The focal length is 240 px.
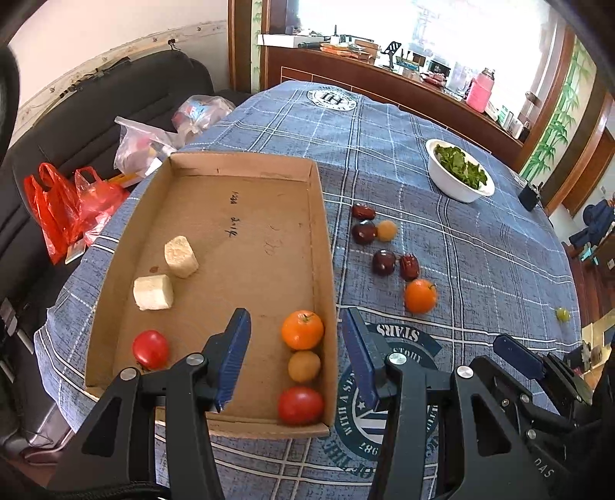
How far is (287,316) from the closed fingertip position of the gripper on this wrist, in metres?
0.081

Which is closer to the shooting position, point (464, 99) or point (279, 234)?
point (279, 234)

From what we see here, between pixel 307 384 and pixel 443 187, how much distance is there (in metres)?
0.356

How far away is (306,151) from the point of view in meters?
0.362

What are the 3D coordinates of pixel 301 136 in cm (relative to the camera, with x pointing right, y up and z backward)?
(1.1, 20.6, -38.9)

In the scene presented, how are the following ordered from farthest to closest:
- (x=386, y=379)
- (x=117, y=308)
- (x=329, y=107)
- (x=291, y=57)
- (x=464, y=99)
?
1. (x=291, y=57)
2. (x=464, y=99)
3. (x=329, y=107)
4. (x=117, y=308)
5. (x=386, y=379)

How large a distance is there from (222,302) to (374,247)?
0.176 m

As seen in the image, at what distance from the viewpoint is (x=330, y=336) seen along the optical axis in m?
0.175

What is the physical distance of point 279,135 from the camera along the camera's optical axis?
382mm

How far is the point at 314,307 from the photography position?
0.707ft

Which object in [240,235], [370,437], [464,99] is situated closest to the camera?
[370,437]

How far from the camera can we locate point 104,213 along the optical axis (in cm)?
50.5

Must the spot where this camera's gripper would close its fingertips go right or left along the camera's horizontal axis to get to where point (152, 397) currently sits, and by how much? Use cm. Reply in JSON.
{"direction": "left", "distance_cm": 5.0}

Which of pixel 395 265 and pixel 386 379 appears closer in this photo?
pixel 386 379

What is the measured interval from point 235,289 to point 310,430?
14.1 cm

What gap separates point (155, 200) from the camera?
25.0cm

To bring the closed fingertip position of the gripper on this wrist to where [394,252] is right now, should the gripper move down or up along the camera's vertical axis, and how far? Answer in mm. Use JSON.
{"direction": "up", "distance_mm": 34}

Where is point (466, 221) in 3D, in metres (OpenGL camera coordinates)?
(0.277, 0.050, -0.310)

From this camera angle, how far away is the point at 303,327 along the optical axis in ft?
0.582

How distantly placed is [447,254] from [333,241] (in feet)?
0.525

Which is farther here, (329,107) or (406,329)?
(329,107)

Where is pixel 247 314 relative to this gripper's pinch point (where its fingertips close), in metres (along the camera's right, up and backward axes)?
(-0.023, 0.004, 0.019)

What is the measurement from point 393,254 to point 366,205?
9.0 centimetres

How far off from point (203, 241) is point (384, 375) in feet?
0.728

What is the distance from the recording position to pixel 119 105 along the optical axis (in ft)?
2.075

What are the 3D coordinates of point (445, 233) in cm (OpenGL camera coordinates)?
(21.3, 2.6, -28.8)

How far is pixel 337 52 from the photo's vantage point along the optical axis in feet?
2.149
